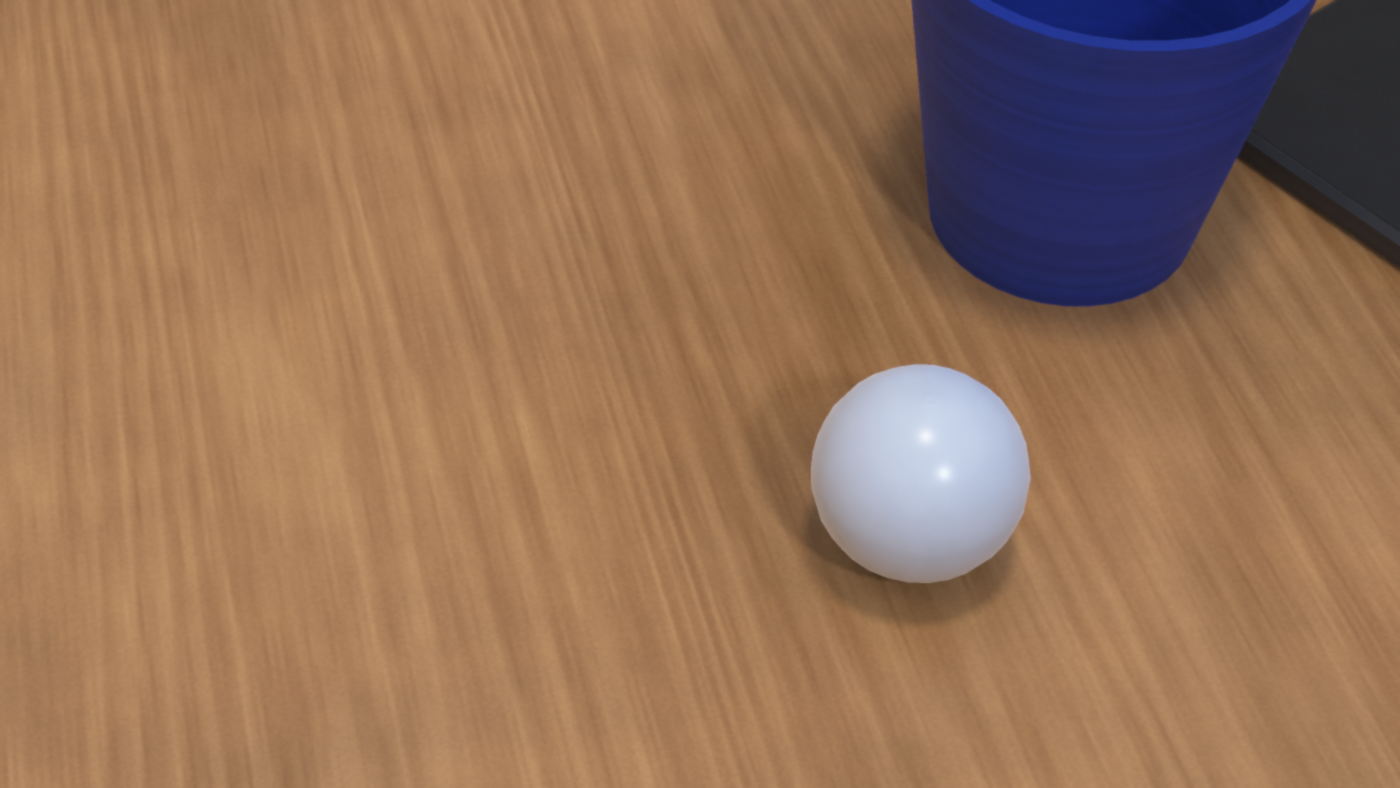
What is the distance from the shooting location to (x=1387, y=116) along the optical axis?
1.544ft

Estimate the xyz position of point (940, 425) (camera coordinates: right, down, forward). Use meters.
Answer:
(0.042, 0.005, 0.364)

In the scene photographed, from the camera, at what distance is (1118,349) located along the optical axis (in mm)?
432

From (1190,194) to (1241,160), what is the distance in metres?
0.06

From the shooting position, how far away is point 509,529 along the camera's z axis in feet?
1.30

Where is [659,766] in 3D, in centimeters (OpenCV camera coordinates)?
(-0.7, 6.5, 36.2)

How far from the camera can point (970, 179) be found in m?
0.42

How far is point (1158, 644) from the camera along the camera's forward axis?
38.1 cm

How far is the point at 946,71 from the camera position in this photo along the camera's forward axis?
0.41 metres

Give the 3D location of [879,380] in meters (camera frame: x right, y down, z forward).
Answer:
(0.032, -0.002, 0.375)

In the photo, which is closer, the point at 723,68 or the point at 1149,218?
the point at 1149,218

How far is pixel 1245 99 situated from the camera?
0.40 m

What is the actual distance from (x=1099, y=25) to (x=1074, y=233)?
6.3 centimetres

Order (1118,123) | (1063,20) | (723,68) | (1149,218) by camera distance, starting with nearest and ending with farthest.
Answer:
1. (1118,123)
2. (1149,218)
3. (1063,20)
4. (723,68)

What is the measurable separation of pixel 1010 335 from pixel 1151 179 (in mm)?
47

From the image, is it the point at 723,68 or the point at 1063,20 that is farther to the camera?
the point at 723,68

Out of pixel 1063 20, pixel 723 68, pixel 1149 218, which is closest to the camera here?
pixel 1149 218

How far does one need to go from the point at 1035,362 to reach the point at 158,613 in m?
0.18

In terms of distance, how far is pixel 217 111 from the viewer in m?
0.48

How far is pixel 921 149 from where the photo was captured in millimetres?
473

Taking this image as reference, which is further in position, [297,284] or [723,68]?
[723,68]

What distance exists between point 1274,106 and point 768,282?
0.13 meters

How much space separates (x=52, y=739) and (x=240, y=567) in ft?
0.15
